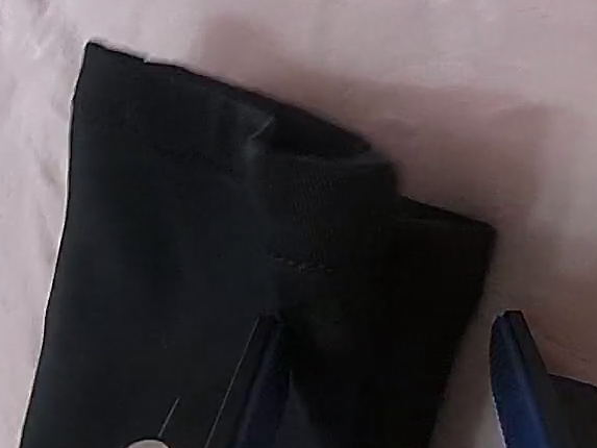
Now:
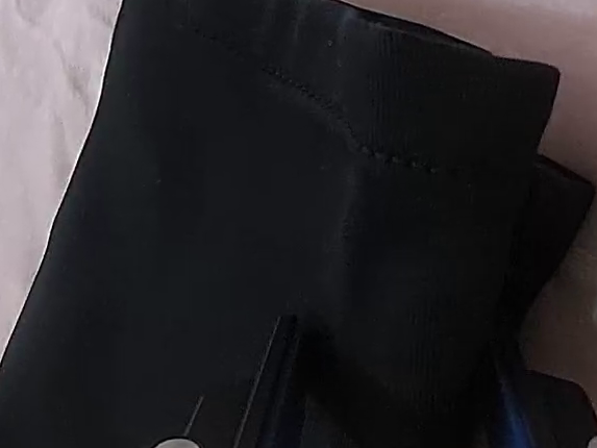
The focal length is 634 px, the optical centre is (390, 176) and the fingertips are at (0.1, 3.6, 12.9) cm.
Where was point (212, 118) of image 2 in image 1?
[164, 214]
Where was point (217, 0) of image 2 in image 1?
[154, 112]
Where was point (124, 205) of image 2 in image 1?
[105, 286]
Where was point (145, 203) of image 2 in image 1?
[122, 293]
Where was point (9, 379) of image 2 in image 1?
out of view
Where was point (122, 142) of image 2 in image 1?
[93, 239]
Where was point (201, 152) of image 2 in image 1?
[160, 245]
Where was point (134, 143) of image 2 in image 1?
[103, 239]
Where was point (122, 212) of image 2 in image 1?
[104, 291]
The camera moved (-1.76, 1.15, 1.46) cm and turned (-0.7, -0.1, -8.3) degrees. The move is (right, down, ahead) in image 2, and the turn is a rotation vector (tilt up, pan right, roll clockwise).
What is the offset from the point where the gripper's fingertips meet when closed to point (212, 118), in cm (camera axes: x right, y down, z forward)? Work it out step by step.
Same point in image 1: (164, 214)
Lens distortion: too large to triangulate
Estimated depth: about 14.0 cm
Right of the camera: about -4.1 cm
Down from the camera: about -1.3 cm
Offset = (right, down, depth) - fingertips = (-4.1, -1.3, 14.0) - (0.1, 3.6, 12.9) = (-4.2, -4.9, 1.1) cm
Between the fingers? no
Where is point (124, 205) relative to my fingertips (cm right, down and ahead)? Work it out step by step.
Same point in image 1: (105, 286)
Lens distortion: too large to triangulate
Estimated depth: about 15.3 cm
Right of the camera: about -6.8 cm
Down from the camera: about 0.8 cm
Offset = (right, down, depth) - fingertips = (-6.8, 0.8, 15.3) - (0.1, 3.6, 12.9) = (-6.9, -2.8, 2.4) cm
Between the fingers? no
